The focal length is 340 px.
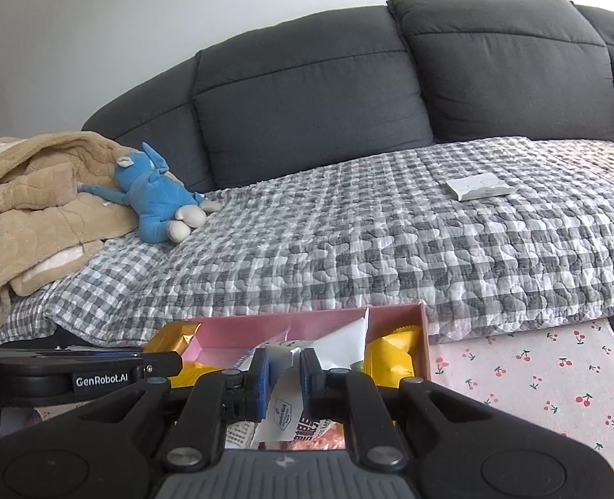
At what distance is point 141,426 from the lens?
0.200 ft

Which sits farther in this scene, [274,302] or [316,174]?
[316,174]

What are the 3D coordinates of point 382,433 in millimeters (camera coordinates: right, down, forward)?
(16, 38, 62)

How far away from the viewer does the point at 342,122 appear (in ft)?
2.439

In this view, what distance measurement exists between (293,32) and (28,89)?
1321mm

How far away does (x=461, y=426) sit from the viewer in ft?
0.199

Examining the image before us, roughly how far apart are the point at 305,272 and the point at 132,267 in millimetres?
384

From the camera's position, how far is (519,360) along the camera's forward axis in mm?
251

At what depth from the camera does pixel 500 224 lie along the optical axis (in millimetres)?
322

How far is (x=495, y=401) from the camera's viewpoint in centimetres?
22.4

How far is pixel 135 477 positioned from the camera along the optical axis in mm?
42

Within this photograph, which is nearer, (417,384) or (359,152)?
(417,384)

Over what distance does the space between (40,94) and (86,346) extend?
1.379 meters

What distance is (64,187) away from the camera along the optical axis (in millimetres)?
708

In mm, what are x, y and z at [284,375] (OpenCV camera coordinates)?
(-8, 49, 124)

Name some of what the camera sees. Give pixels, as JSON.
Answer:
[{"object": "white packet", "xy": [287, 406]}]

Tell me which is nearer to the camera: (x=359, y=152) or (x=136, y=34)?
(x=359, y=152)

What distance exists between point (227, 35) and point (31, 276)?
0.892 m
